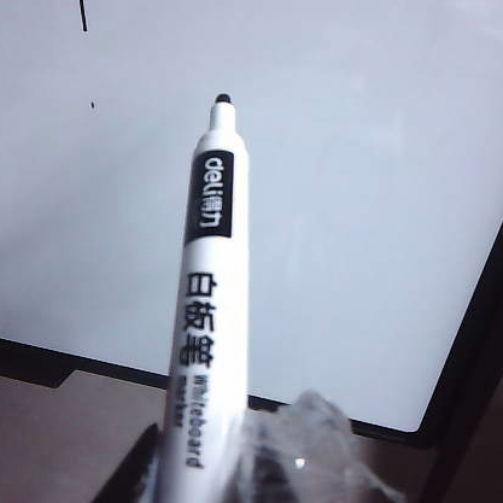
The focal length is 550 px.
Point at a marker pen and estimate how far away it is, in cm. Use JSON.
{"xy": [206, 403], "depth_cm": 8.9}
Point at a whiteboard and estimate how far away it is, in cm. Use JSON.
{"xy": [389, 65], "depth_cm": 33.1}
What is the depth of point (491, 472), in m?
1.282
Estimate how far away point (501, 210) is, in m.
0.363
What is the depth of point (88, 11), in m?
0.347
